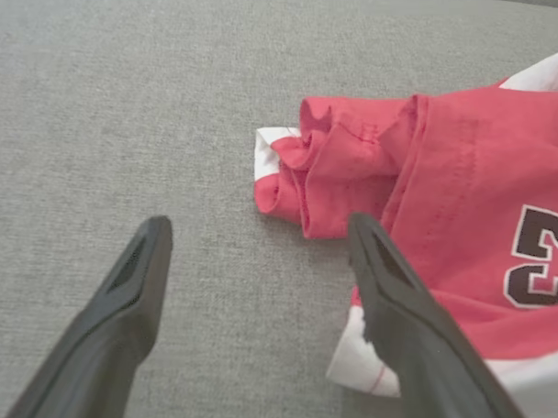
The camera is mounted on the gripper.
Q1. Give me the range from the camera to pixel 82,79.
A1. 8.4 inches.

Q2. I'm checking: pixel 452,204 further than 3 inches from the camera?
A2. Yep.

Q3. what is distance of pixel 246,49 to the camera
A3. 9.6 inches.

Q4. Pixel 429,10 from pixel 82,79, distance?
A4. 9.6 inches.

Q5. Which of these is closer to the viewer: pixel 256,403 or pixel 112,221?
A5. Pixel 256,403.

Q6. distance from pixel 112,221 to pixel 256,403?
A6. 3.2 inches.

